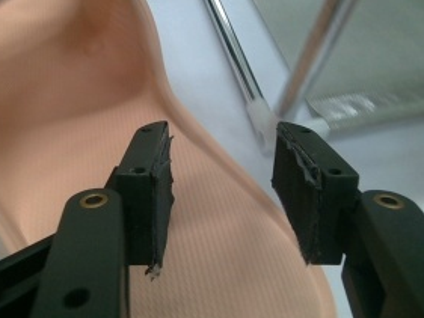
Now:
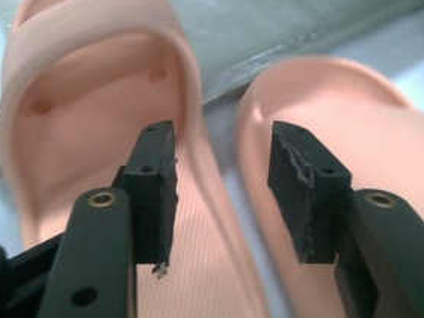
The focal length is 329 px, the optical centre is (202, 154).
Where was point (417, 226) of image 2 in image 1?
on the gripper
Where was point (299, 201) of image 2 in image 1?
on the gripper
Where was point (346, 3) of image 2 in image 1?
out of view
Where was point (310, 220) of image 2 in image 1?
on the gripper
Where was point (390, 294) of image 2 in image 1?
on the gripper
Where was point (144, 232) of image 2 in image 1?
on the gripper
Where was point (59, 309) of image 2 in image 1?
on the gripper
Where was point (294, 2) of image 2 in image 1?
out of view
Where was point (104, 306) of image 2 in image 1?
on the gripper
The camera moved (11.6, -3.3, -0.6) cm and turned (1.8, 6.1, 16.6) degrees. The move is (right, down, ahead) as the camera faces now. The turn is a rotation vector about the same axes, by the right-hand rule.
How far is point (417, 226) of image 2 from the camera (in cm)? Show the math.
Same point in image 1: it moves with the camera, so can't triangulate
Depth ~ 6.5 cm
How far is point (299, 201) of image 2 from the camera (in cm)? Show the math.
Same point in image 1: it moves with the camera, so can't triangulate
Depth ~ 8.6 cm
